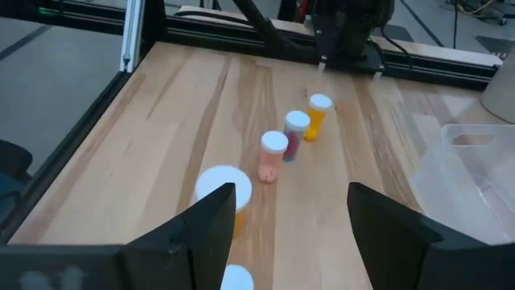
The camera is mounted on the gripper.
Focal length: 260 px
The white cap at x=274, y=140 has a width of 2.6 cm.
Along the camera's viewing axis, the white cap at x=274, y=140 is 26.0 cm out.
